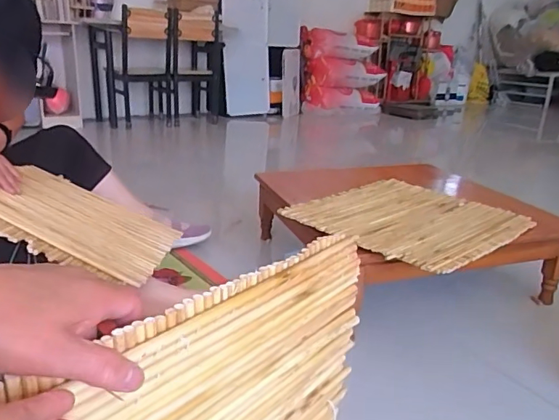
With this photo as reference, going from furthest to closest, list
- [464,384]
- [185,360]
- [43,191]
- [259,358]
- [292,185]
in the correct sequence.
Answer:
[292,185] > [43,191] > [464,384] > [259,358] > [185,360]

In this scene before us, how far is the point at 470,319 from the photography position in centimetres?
124.8

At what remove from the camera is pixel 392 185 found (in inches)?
56.26

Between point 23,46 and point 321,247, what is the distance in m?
0.930

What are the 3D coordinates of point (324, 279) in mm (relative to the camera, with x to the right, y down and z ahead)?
(41, 64, 447)

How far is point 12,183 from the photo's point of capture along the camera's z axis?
3.420 ft

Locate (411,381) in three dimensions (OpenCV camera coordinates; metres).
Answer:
(0.284, 0.370, 1.046)

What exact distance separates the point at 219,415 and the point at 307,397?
131 millimetres

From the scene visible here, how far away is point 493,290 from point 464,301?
4.45 inches

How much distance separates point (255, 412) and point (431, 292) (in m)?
1.130

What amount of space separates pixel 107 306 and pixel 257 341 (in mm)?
141

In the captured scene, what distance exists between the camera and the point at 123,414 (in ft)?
0.982

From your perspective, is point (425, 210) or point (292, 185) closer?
point (425, 210)

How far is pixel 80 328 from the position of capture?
27.1 cm

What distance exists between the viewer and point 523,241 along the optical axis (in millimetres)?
1172

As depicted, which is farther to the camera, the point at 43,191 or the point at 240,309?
the point at 43,191

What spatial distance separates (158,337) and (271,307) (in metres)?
0.106

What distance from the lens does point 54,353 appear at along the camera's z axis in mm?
245

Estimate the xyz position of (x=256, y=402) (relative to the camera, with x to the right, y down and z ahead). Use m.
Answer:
(-0.019, 0.162, 0.410)

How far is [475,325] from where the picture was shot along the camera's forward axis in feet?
4.015

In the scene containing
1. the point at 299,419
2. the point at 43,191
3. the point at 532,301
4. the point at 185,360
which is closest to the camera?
the point at 185,360

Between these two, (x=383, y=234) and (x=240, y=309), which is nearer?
(x=240, y=309)

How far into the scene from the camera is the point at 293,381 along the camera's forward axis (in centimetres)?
44.9
